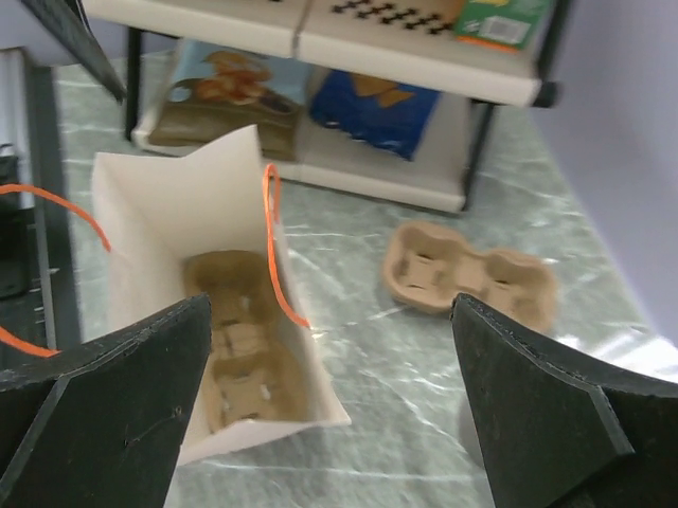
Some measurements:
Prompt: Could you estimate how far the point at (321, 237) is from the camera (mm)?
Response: That's 568 mm.

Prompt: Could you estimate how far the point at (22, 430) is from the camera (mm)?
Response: That's 63 mm.

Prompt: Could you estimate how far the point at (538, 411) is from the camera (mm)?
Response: That's 83 mm.

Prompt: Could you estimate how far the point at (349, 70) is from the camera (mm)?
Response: That's 401 mm.

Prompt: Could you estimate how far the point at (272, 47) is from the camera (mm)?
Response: That's 394 mm.

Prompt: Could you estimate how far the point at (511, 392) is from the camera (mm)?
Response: That's 97 mm.

